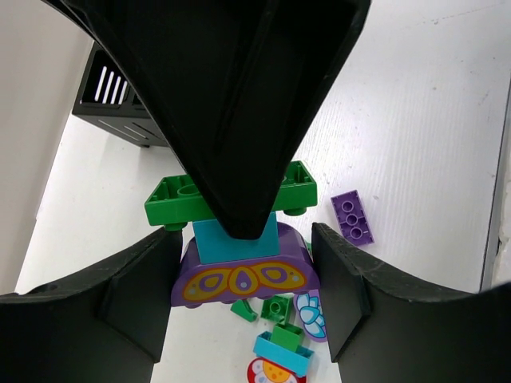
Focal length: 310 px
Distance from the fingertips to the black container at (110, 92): 393 mm.
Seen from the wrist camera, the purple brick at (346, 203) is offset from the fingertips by 111 mm right.
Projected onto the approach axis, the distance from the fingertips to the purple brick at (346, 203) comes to 141 mm.
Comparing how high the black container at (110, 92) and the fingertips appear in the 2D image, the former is higher.
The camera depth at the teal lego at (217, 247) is 124 mm.
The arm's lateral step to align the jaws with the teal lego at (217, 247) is 10 mm left.
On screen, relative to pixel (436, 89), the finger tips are lower.
